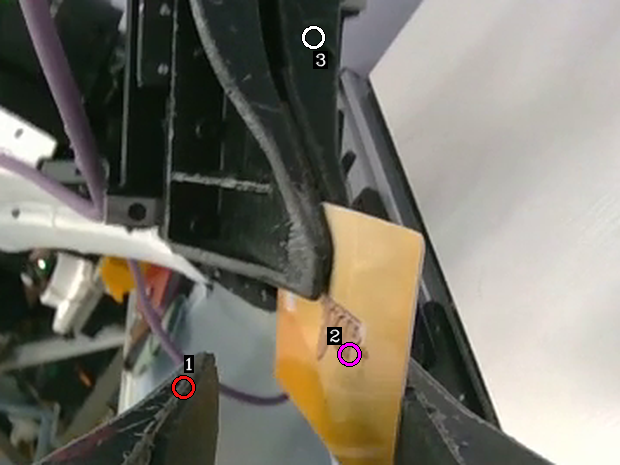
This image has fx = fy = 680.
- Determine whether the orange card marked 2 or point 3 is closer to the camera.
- the orange card marked 2
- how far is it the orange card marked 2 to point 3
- 4.1 inches
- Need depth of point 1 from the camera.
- 4.6 inches
